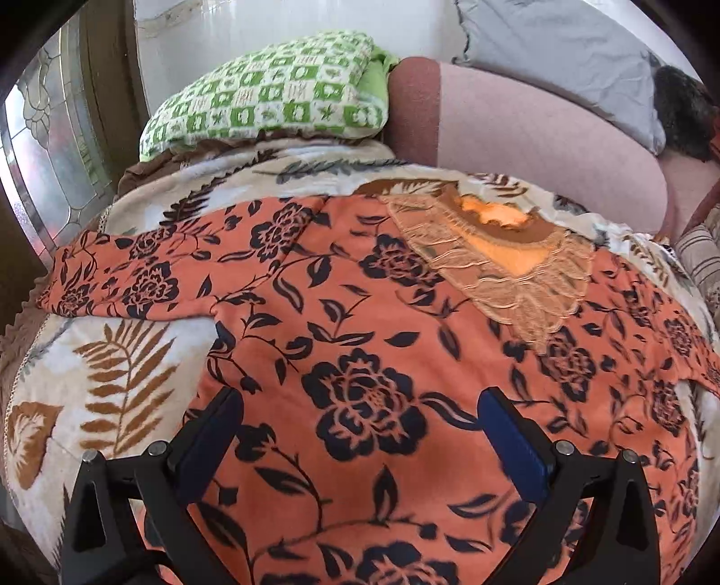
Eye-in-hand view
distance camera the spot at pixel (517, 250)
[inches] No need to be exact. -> 10 in from the camera.
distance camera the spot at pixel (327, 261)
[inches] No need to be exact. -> 9 in from the camera.
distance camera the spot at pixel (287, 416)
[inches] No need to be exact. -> 6 in from the camera.
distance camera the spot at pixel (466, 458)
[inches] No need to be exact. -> 5 in from the camera.
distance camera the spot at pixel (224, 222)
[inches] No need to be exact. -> 10 in from the camera.
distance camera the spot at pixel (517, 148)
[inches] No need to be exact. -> 15 in from the camera.
